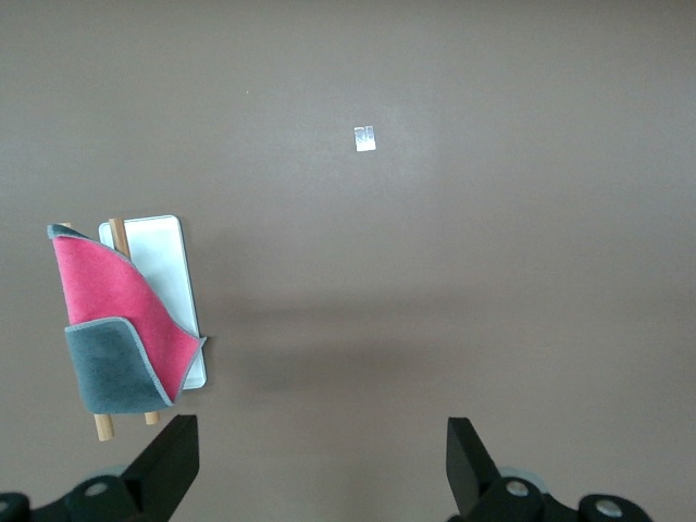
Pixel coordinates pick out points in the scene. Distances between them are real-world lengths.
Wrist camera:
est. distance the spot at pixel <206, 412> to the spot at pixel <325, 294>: 244 millimeters
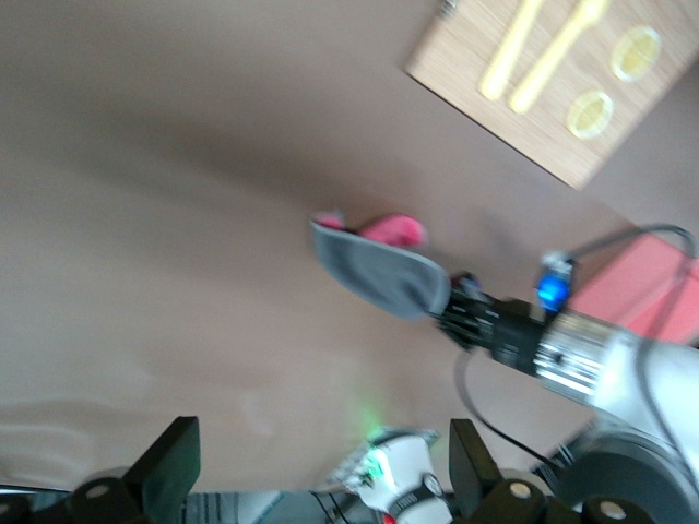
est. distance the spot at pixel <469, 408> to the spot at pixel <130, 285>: 810 millimeters
